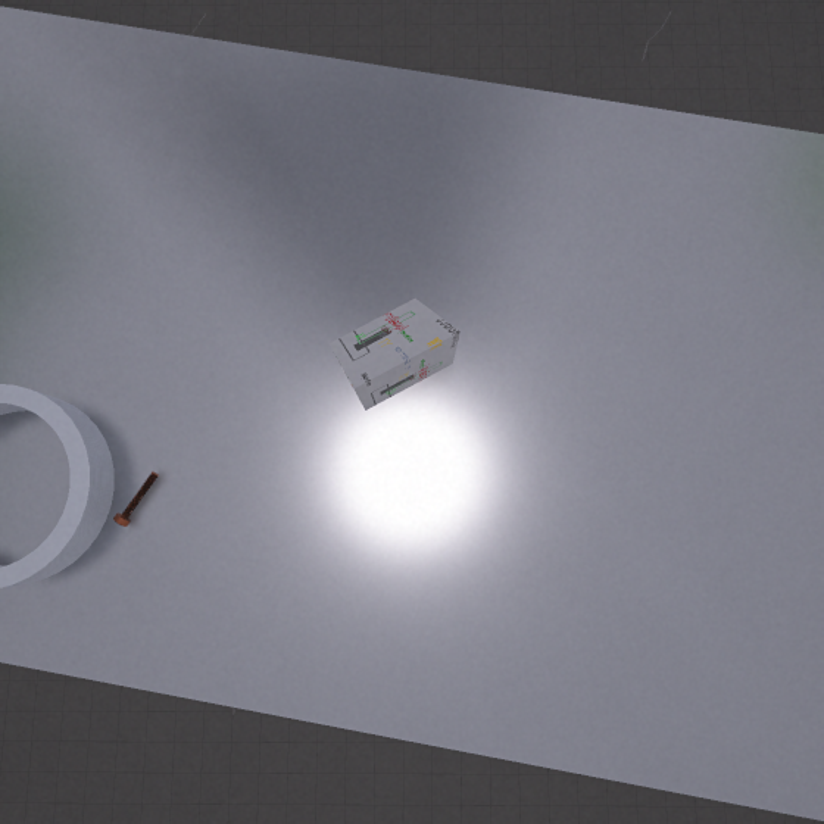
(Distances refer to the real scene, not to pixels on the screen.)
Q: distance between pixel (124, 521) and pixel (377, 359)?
approximately 5.7 inches
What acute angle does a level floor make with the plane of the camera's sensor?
approximately 9 degrees
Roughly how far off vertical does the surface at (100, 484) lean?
approximately 0 degrees
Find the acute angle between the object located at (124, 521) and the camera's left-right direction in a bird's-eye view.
approximately 56 degrees
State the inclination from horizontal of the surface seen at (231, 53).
approximately 0 degrees
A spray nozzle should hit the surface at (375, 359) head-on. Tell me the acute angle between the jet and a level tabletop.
approximately 34 degrees
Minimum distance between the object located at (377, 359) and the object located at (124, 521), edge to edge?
approximately 4.1 inches
